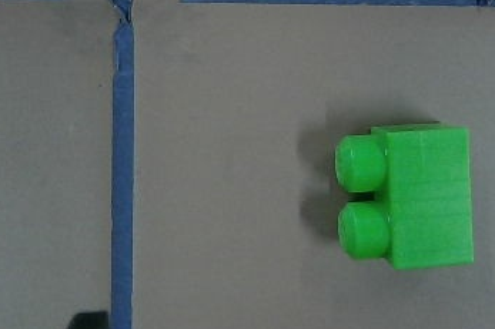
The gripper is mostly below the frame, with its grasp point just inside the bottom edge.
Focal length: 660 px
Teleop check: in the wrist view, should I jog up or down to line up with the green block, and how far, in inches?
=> 0.3 in up
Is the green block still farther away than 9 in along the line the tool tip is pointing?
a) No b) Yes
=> a)
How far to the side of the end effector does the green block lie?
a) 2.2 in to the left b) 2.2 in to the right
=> b)
